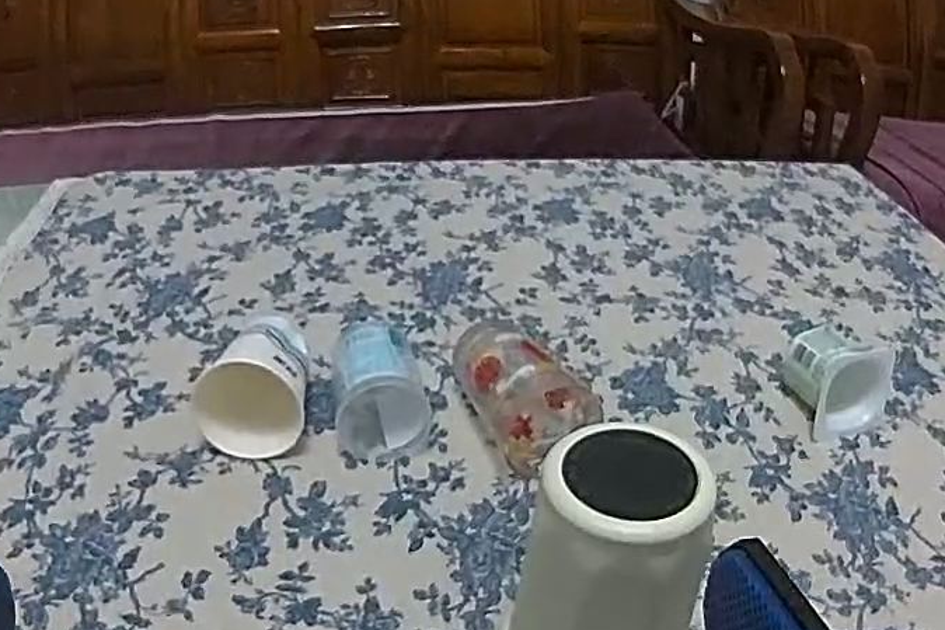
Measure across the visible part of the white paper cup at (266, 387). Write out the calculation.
True size ≈ 6.8 cm
Endpoints: (196, 382), (306, 390)
Size in the image = √((306 - 196)² + (390 - 382)²) = 110 px
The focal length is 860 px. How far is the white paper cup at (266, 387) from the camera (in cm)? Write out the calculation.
Distance = focal length × true size / size in the image = 860 × 6.8 / 110 = 53.2 cm
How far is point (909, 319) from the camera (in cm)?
64.5
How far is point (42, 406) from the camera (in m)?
0.588
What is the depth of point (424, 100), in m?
1.569
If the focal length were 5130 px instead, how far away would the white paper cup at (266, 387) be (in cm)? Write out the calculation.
Distance = focal length × true size / size in the image = 5130 × 6.8 / 110 = 317.1 cm
